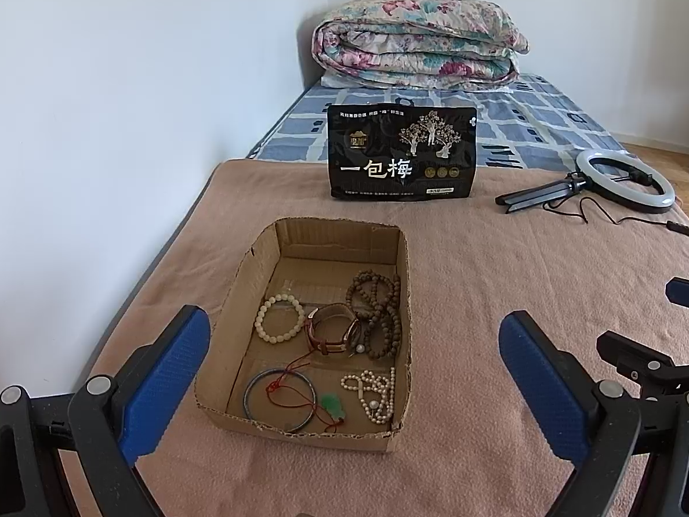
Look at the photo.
* **the black snack bag width:** 15.0 cm
* **length (the black snack bag):** 23.3 cm
* **closer to viewer the brown leather watch vs the floral quilt at [402, 41]:** The brown leather watch
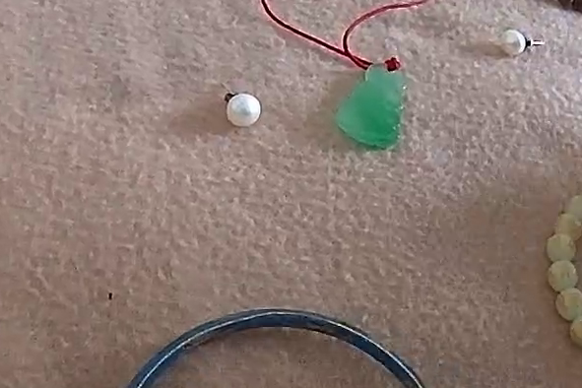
* **the green pendant width:** 1.7 cm
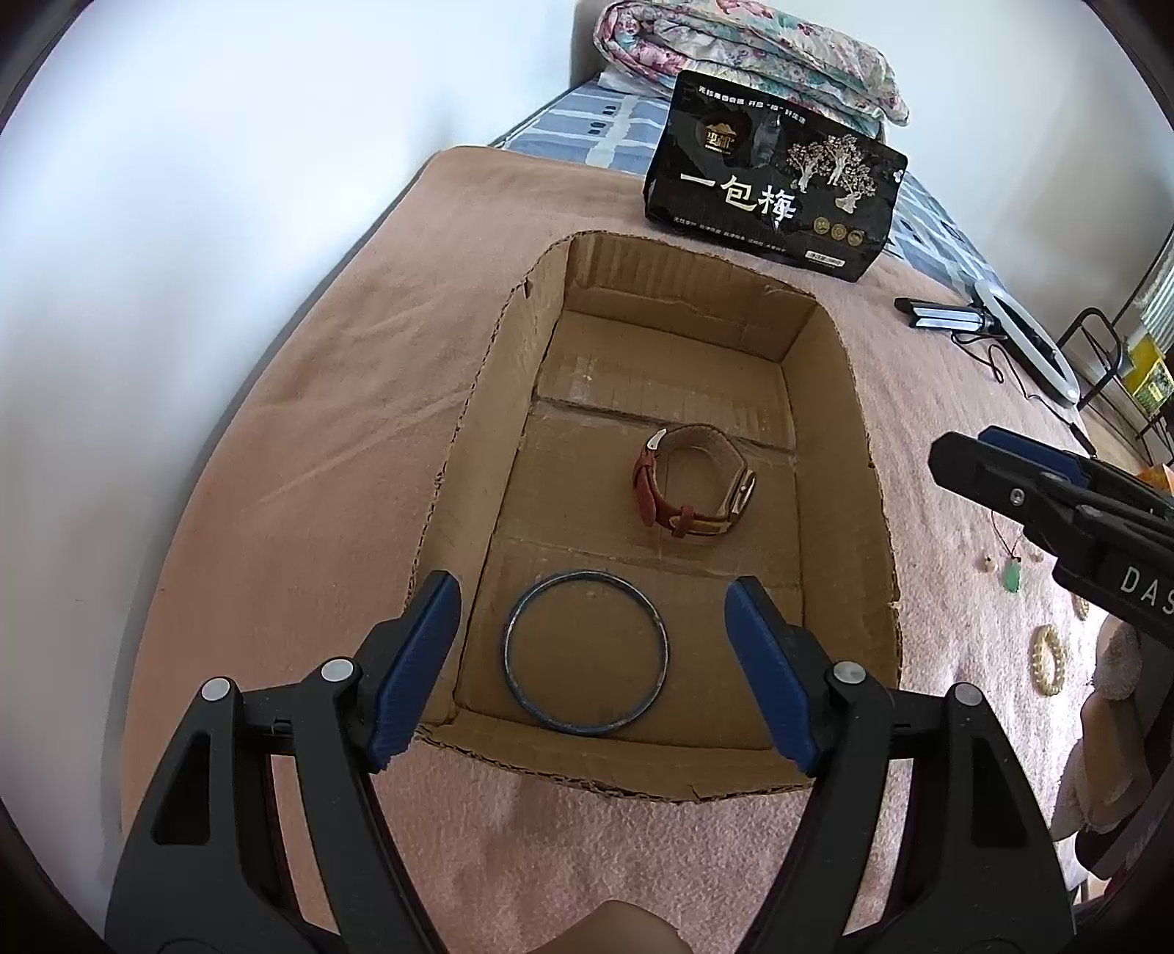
* **the red-strap watch width:** 5.9 cm
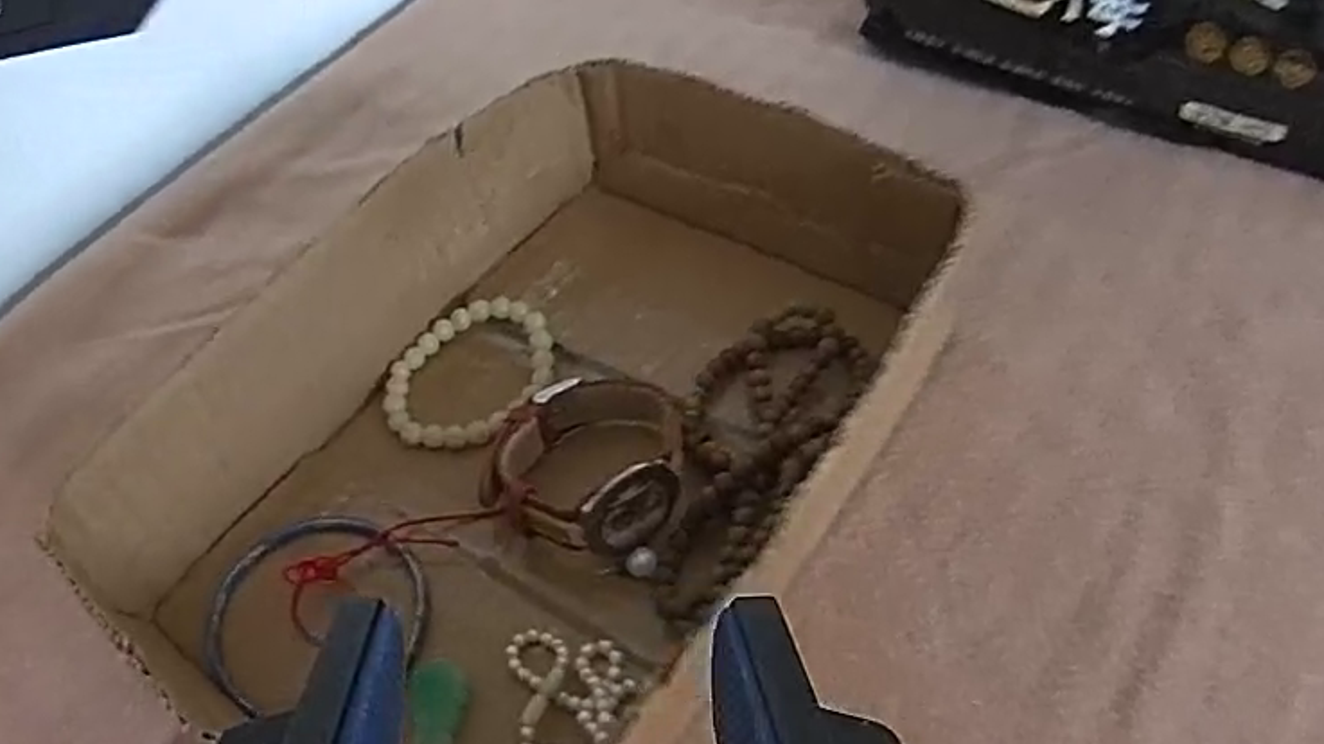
* **the brown leather watch width:** 6.0 cm
